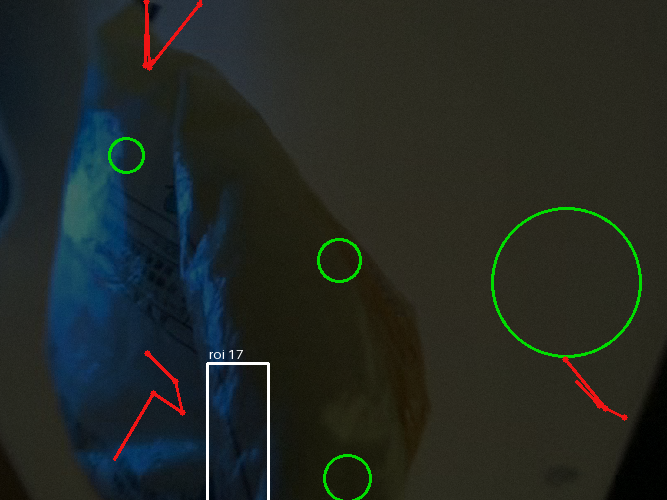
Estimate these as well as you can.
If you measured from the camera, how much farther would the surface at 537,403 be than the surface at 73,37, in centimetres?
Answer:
I'd say 9.4 cm.
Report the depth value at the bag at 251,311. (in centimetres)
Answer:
Approximately 7.4 cm.
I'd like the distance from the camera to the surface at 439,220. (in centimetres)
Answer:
About 23.8 cm.
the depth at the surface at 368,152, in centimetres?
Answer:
About 22.5 cm from the camera.
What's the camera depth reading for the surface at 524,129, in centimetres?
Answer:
21.5 cm, roughly.
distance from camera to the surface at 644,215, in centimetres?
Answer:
Looks like 23.5 cm.
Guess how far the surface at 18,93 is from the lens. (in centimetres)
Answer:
Close to 21.2 cm.
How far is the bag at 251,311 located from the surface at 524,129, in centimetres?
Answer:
17.5 cm or so.
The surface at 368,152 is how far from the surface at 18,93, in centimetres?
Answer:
Roughly 14.8 cm in a straight line.
